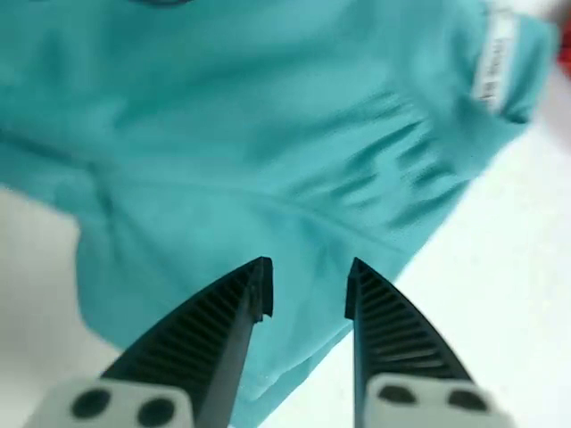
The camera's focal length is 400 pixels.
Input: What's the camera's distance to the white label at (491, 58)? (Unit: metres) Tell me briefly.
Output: Roughly 0.173 metres from the viewpoint.
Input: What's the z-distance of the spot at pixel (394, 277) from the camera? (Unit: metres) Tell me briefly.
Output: 0.193 metres or so.
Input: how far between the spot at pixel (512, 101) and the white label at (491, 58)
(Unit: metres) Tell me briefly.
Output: Approximately 0.021 metres.
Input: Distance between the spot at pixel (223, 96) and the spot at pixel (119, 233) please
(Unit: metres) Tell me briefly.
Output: Around 0.078 metres.
